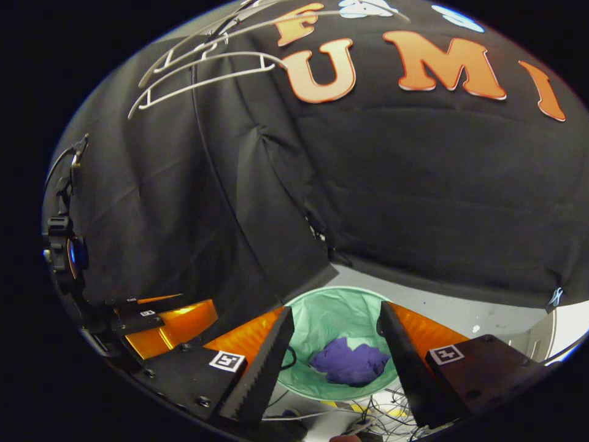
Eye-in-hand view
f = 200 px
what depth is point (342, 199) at Approx. 0.876 m
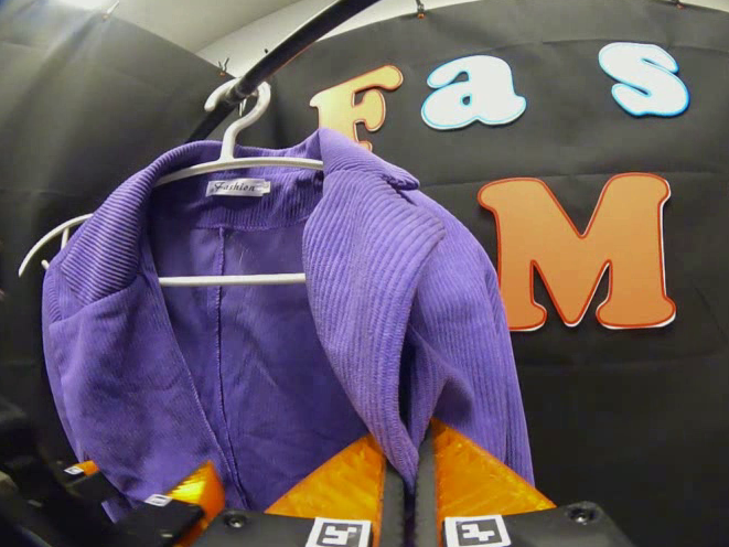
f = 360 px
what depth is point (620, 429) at Approx. 0.474 m
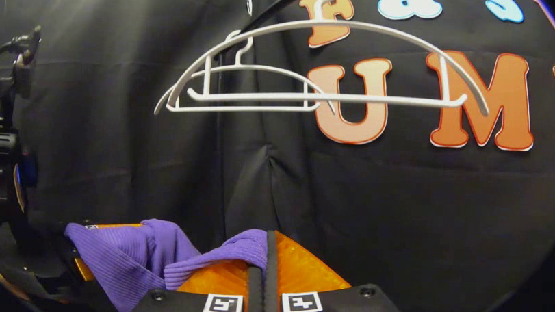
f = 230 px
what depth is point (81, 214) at Approx. 0.509 m
